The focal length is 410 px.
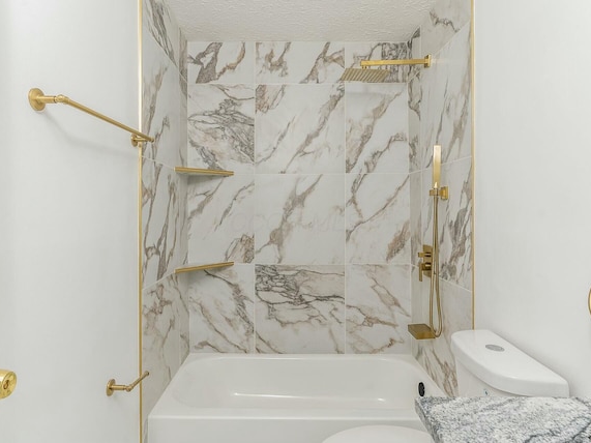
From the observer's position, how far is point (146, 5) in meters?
1.69

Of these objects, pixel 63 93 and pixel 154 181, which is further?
pixel 154 181

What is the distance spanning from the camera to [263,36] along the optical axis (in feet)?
7.89

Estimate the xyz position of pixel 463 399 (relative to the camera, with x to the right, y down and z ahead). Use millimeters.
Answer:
(307, 325, 750)

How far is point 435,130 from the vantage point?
2.03m

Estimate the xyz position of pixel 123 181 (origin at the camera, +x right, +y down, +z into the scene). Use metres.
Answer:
(-0.60, -0.14, 1.42)

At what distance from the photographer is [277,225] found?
2.50 metres

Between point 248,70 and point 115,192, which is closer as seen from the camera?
point 115,192

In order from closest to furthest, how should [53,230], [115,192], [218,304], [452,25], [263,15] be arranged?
[53,230] < [115,192] < [452,25] < [263,15] < [218,304]

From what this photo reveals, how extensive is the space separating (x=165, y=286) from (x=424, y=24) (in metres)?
1.91

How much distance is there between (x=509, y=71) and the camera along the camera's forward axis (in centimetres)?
133

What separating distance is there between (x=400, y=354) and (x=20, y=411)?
207 centimetres

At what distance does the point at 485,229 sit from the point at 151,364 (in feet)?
4.79

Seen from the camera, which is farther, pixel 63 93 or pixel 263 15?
pixel 263 15

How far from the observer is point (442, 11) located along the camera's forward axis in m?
1.91

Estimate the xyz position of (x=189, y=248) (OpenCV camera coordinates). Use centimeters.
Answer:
(-65, 17, 250)

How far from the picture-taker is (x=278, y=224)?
2.50 m

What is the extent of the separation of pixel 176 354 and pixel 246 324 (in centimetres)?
47

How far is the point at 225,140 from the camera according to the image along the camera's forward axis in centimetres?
250

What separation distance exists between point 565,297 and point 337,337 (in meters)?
1.61

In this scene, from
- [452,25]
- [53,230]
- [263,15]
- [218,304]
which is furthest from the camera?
[218,304]

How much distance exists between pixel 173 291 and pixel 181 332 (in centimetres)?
34

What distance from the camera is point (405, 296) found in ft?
8.19
